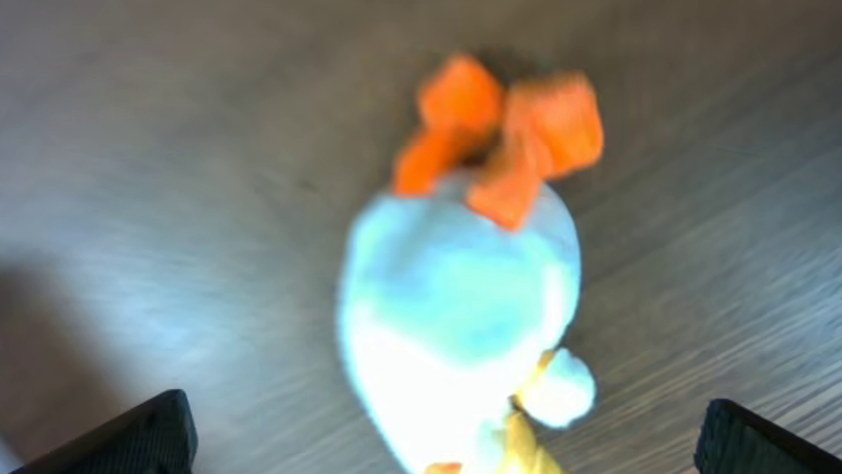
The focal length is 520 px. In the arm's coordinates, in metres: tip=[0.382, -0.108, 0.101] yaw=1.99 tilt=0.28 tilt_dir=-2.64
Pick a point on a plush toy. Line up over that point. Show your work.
Plush toy: pixel (461, 271)
Spot straight below the gripper: (460, 311)
Error right in the image: about 0.000 m
Error up in the image: about 0.012 m
Image right, in the arm's axes = (cos(yaw), sin(yaw)) = (cos(1.99), sin(1.99)) = (-0.407, 0.913)
Image up, in the arm's axes = (-sin(yaw), cos(yaw)) = (-0.913, -0.407)
Move = error right * image right + error up * image up = 0.000 * (-0.407, 0.913) + 0.012 * (-0.913, -0.407) = (-0.011, -0.005) m
New position = tip + move = (0.382, -0.108) + (-0.011, -0.005) = (0.371, -0.113) m
Length of the move = sqrt((-0.011)^2 + (-0.005)^2) = 0.012 m
Lined up to begin with (within 0.02 m)? 0.012 < 0.02, so yes
